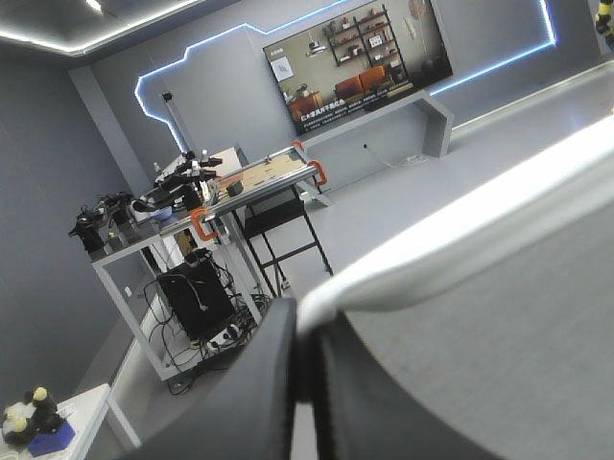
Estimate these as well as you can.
Operator: Determine whether point (117, 345) or point (416, 426) is closer to the camera.
Robot: point (416, 426)
